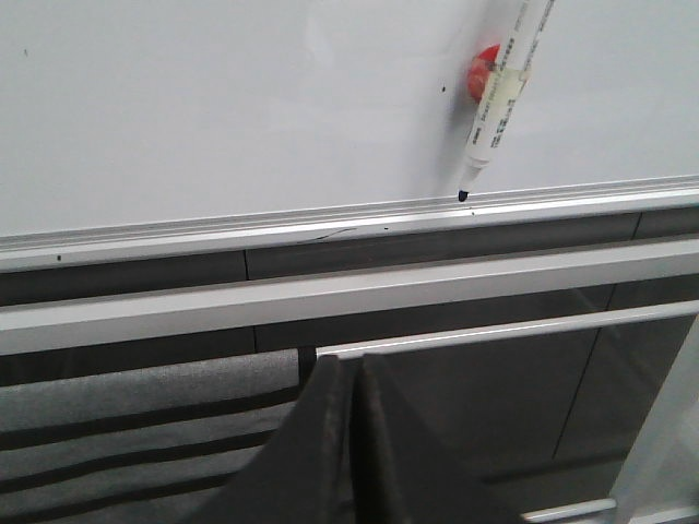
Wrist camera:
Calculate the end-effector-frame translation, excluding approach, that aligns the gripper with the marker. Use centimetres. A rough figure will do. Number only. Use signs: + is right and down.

7, -6

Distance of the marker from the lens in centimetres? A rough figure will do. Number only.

23

